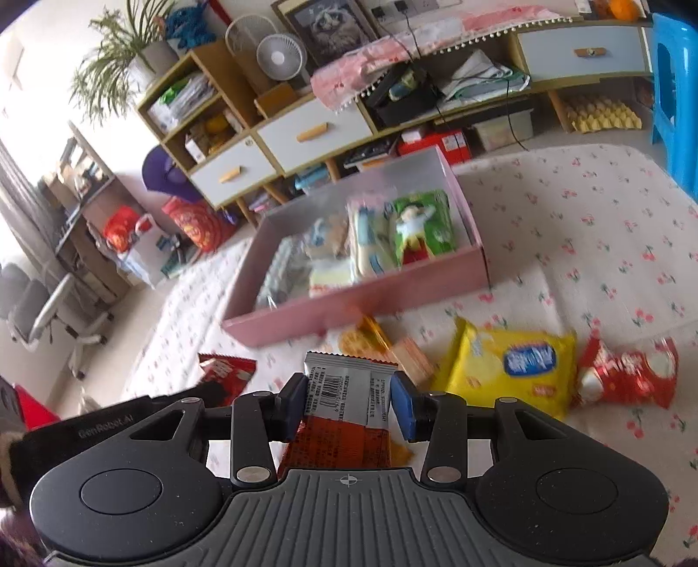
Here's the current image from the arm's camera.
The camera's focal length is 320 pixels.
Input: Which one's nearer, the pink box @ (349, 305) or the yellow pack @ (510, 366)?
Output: the yellow pack
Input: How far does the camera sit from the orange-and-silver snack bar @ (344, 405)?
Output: 12.0 centimetres
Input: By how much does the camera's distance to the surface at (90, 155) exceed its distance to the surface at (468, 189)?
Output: 104.8 centimetres
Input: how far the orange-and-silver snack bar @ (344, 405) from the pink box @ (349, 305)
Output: 15.6 centimetres
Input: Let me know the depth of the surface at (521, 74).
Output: 68.4 centimetres
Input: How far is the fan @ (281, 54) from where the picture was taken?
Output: 87.0 centimetres
